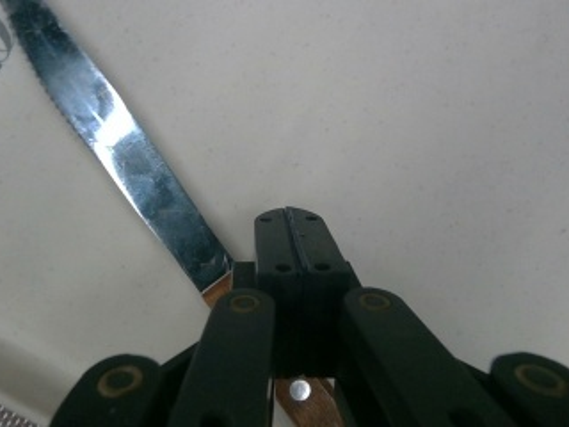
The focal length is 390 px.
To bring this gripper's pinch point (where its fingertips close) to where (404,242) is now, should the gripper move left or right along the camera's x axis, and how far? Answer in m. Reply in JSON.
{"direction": "right", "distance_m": 0.037}

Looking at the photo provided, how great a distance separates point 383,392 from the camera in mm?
57

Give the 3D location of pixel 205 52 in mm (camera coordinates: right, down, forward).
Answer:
(-24, -48, 113)

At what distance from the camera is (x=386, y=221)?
0.404 ft

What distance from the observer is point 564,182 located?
0.440 ft

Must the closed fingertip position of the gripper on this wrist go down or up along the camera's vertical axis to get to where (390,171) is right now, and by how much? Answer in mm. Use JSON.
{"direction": "up", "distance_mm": 21}

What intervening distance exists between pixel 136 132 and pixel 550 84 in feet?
0.441

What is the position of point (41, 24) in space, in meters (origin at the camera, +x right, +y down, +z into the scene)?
(-0.070, -0.055, 0.105)

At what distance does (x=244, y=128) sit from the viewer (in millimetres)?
115

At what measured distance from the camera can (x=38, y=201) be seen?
0.104 meters

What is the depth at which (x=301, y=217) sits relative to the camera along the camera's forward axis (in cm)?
10.9

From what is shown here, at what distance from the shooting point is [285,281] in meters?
0.077

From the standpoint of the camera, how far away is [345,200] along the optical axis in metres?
0.121

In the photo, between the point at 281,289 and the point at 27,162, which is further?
the point at 27,162

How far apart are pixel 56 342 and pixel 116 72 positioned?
0.262ft

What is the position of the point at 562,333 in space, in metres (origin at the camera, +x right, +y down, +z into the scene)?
(0.091, 0.039, 0.133)

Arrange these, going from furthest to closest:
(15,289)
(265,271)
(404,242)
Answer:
1. (404,242)
2. (15,289)
3. (265,271)

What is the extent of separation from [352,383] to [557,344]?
0.319ft

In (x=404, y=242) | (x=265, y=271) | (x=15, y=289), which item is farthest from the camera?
(x=404, y=242)

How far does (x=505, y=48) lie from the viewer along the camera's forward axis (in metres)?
0.131

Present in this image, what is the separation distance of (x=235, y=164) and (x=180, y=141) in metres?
0.018

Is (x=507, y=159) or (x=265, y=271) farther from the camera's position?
(x=507, y=159)

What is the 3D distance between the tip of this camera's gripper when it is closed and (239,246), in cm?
1.4

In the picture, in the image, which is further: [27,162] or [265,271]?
[27,162]

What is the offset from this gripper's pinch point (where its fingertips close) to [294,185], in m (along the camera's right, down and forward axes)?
(0.002, -0.016, 0.004)

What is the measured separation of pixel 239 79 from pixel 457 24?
73mm

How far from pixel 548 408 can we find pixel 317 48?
0.341 feet
